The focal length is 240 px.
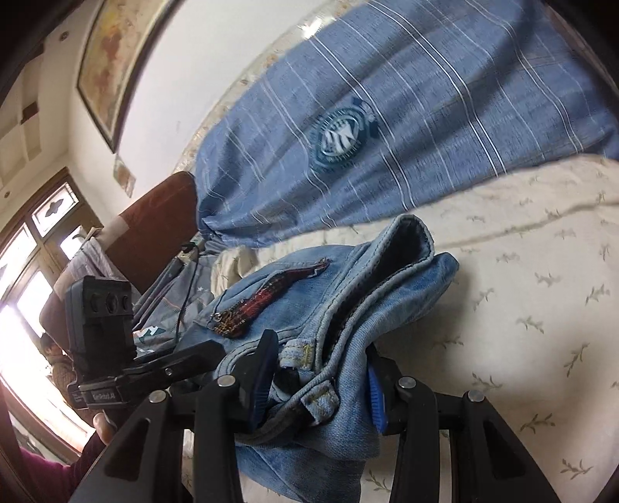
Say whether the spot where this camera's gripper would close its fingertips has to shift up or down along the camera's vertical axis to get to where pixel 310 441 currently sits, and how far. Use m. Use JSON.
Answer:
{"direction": "down", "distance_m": 0.039}

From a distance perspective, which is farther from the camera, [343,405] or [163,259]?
[163,259]

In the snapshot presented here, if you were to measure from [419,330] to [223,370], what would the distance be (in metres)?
0.163

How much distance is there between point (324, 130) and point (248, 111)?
218 mm

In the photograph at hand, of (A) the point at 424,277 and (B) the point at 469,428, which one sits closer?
(B) the point at 469,428

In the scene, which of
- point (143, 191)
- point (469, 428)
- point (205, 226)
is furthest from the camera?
point (143, 191)

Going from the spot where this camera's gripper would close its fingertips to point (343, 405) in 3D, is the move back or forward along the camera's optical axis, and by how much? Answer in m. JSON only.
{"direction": "back", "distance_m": 0.040}

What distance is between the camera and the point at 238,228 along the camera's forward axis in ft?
1.931

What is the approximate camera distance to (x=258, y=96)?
43.1cm

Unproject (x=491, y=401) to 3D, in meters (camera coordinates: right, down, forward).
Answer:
(0.120, 0.087, 0.109)

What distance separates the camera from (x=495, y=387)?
113 mm

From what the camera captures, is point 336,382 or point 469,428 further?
point 336,382

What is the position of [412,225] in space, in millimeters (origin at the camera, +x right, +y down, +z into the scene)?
(67, -32, 149)

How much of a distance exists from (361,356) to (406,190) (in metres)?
0.320

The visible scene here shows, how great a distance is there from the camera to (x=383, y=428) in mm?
64

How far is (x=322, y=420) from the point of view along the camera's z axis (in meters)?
0.087

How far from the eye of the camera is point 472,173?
0.854ft

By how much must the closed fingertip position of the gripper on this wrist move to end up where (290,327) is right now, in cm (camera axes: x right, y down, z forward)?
(-1.6, 0.0, 2.4)

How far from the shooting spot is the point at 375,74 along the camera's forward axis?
297mm

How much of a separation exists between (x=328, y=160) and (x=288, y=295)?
30.3 centimetres

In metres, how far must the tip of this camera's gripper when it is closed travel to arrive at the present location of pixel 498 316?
0.150

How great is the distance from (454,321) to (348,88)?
413 millimetres

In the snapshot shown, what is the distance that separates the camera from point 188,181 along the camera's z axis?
100.8 cm

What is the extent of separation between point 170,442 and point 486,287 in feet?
0.789

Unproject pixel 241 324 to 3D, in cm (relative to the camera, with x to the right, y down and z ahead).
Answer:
(-5.8, 4.1, 17.9)

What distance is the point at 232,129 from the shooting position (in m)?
0.502

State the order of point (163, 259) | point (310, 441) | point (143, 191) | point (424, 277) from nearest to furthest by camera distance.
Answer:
point (310, 441) → point (424, 277) → point (163, 259) → point (143, 191)
